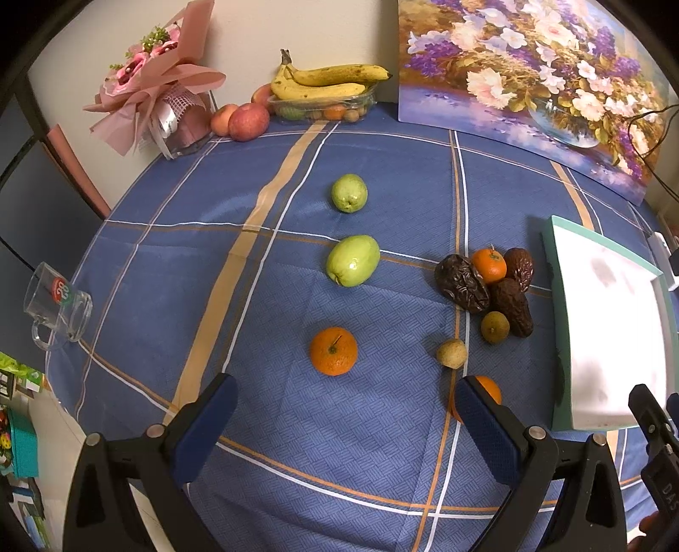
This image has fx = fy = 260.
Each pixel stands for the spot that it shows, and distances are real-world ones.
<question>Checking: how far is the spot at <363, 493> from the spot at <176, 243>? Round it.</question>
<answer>13 in</answer>
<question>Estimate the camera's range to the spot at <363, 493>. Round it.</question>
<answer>6 in</answer>
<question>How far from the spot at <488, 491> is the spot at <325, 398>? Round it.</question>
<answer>6 in</answer>
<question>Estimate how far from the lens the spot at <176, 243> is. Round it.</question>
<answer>11 in</answer>
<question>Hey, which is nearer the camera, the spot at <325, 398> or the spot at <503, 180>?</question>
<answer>the spot at <325, 398></answer>
